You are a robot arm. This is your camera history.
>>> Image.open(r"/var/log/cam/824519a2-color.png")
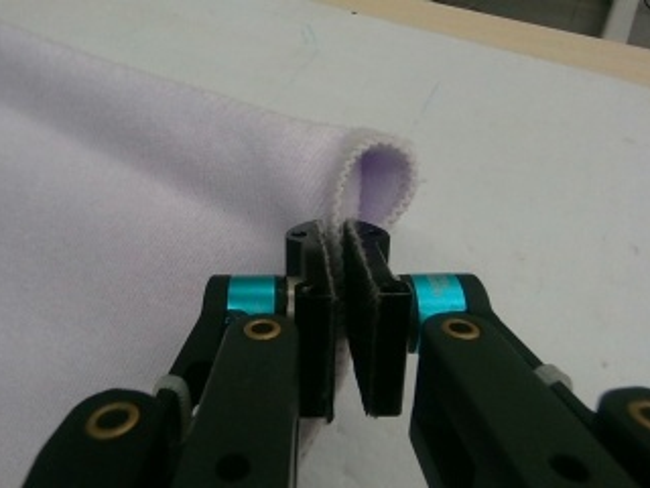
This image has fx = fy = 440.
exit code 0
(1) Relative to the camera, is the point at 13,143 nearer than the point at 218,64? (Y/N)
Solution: Y
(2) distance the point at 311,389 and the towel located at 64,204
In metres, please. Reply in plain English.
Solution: Around 0.138 m, point to point.
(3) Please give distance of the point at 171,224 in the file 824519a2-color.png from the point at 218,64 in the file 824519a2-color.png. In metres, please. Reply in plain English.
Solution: About 0.130 m apart.
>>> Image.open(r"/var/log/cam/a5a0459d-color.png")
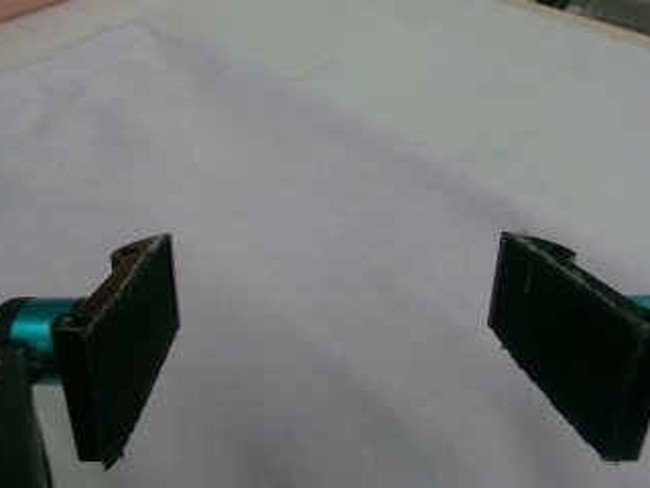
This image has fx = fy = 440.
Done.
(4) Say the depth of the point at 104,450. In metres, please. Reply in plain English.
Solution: Maybe 0.065 m.
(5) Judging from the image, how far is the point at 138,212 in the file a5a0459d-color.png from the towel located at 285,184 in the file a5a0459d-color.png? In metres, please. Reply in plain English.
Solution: 0.073 m or so.
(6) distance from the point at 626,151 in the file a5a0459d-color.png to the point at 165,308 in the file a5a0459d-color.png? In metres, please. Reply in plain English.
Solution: The distance is about 0.265 m.
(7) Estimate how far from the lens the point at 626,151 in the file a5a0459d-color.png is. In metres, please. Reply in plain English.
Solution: Roughly 0.255 m from the viewpoint.
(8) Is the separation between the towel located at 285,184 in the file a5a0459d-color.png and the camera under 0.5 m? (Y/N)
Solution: Y
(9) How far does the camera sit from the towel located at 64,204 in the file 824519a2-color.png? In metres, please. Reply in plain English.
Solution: The towel located at 64,204 in the file 824519a2-color.png sits about 0.165 m away.
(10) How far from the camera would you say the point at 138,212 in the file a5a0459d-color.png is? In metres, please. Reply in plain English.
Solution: About 0.205 m.
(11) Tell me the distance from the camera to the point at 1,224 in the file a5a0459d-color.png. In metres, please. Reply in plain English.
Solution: 0.195 m, roughly.
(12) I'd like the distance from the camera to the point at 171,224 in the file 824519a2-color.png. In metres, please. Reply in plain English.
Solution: About 0.158 m from the camera.
